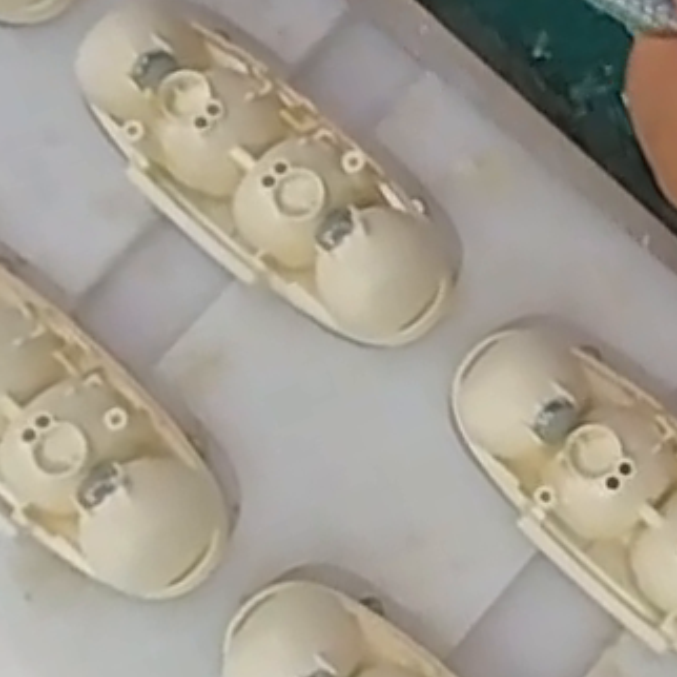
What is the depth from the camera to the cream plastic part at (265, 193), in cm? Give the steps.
Opposite edges: (91, 28), (437, 319)
Physical size across the view ≈ 6.4 cm
Apparent size = sqrt((437 - 91)^2 + (319 - 28)^2) = 452 px
Focal length ≈ 1380 px
Depth = focal length * physical size / apparent size = 1380 * 6.4 / 452 = 19.5 cm
